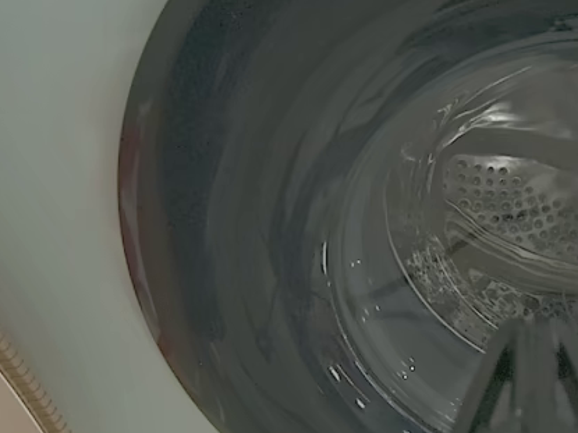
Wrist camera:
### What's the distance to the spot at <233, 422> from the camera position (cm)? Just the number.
44.4

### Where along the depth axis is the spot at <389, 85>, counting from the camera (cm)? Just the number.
34.1

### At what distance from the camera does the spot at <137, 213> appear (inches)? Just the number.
15.1

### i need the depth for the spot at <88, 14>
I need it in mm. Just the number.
369

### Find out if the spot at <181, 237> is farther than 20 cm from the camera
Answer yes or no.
Yes

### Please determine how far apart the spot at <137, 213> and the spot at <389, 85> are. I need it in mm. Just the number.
142

